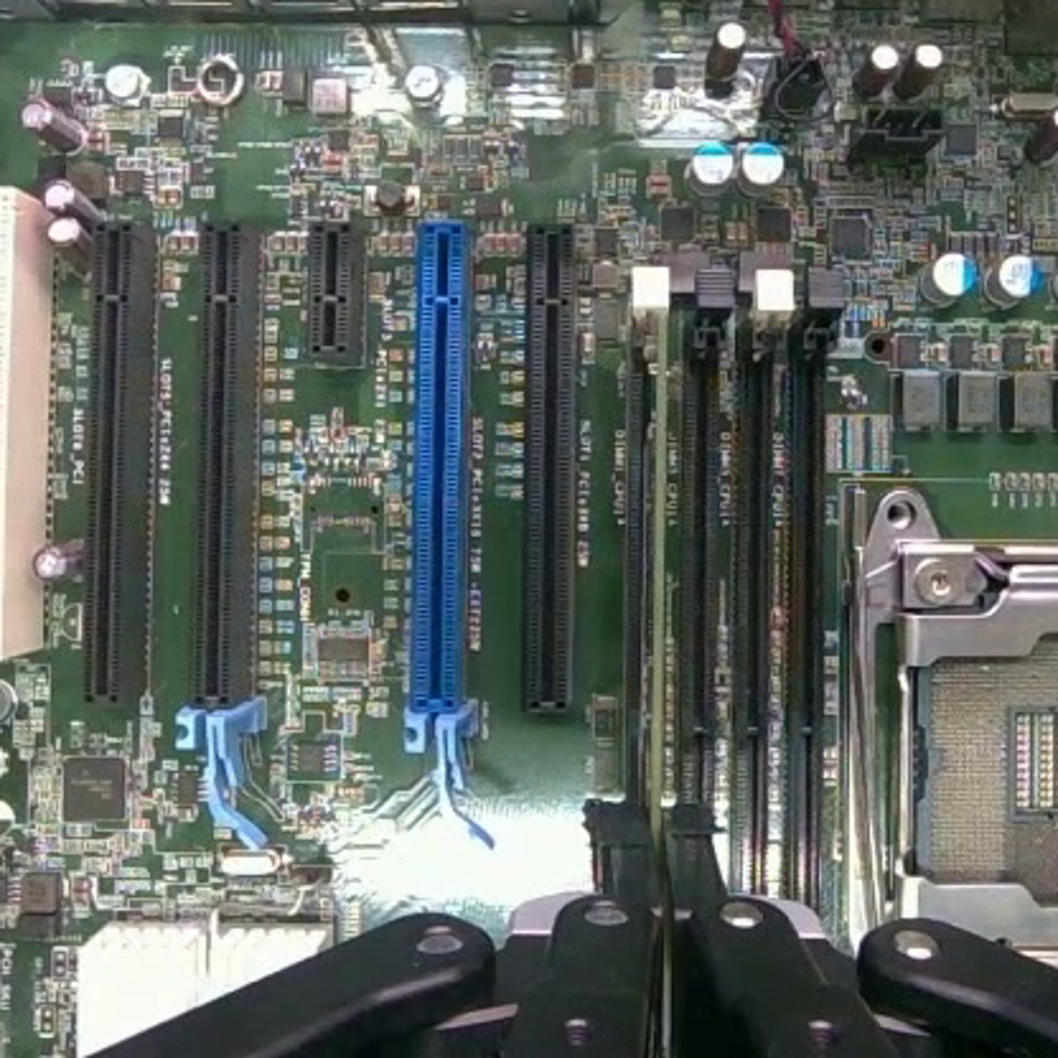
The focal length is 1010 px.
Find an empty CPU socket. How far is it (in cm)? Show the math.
Pixel: (1051, 761)
Edge pixels: (1052, 637), (1052, 904)
Size in the image = 904 - 637 = 267 px
Physical size ~ 5.0 cm
Distance = focal length * physical size / size in the image = 1010 * 5.0 / 267 = 18.9 cm
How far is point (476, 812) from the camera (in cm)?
19.1
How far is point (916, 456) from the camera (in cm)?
19.3
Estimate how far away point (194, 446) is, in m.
0.193
